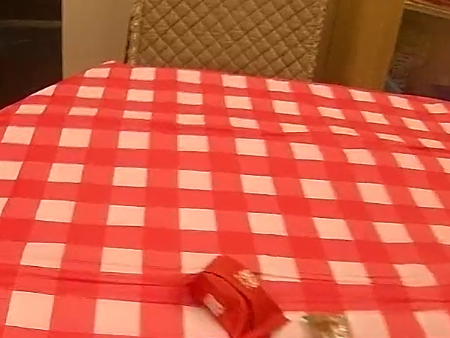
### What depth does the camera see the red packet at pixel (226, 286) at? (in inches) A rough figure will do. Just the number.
13

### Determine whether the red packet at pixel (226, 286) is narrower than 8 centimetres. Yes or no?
Yes.

